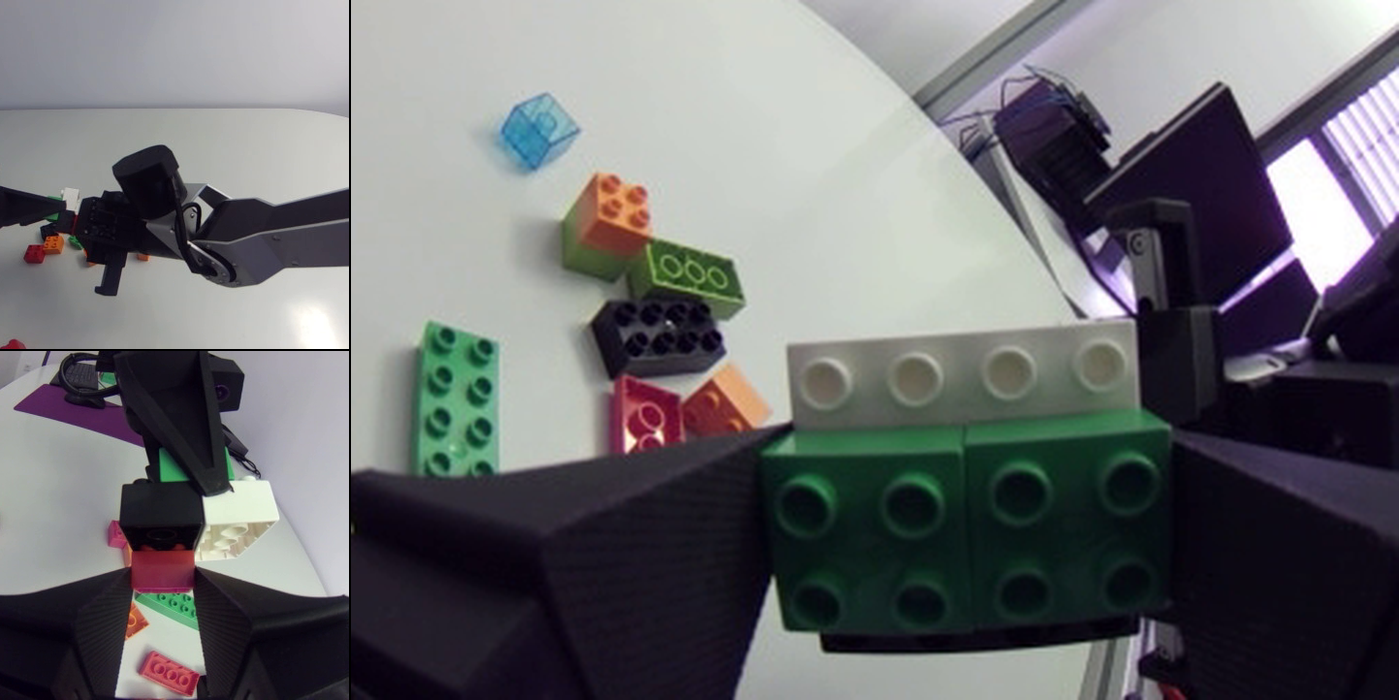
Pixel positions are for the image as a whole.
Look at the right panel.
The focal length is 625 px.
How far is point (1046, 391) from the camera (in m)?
0.11
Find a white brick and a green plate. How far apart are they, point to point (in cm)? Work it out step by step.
White brick: at (969, 371), depth ~ 11.2 cm
Green plate: at (462, 399), depth ~ 15.7 cm
Offset in the image plane ~ 17.3 cm
Depth offset = 15.7 - 11.2 = 4.5 cm
Straight-line distance = sqrt(offset in the image plane**2 + depth offset**2) = sqrt(17.3**2 + 4.5**2) = 17.9 cm
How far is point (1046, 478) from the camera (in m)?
0.10
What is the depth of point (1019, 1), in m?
1.41
